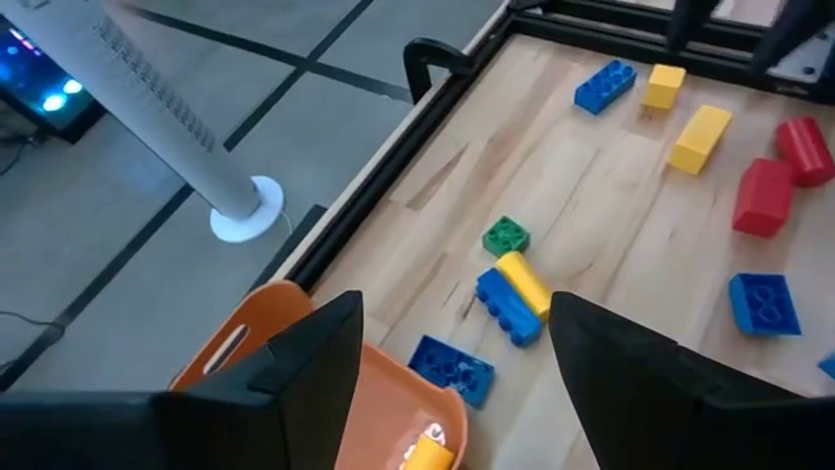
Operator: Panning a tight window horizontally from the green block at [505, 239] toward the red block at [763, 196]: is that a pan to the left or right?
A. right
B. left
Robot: A.
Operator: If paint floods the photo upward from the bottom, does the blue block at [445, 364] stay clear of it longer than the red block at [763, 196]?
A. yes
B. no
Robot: B.
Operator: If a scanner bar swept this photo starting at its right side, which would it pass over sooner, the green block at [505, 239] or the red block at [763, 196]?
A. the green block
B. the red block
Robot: B.
